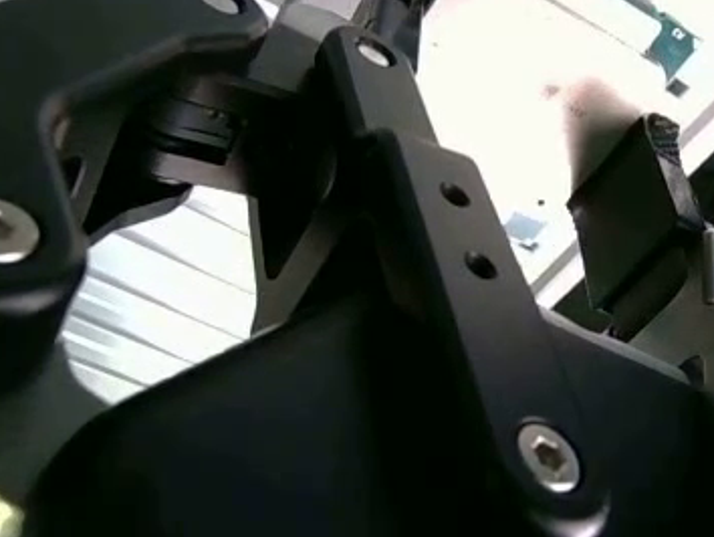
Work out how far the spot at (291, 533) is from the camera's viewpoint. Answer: 6.3 cm
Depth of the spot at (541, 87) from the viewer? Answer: 15.0 cm
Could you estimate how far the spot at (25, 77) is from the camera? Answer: 8.2 cm
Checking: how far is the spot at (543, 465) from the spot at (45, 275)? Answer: 4.4 cm
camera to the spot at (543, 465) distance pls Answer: 7.0 cm
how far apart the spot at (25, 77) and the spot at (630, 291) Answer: 10.3 cm
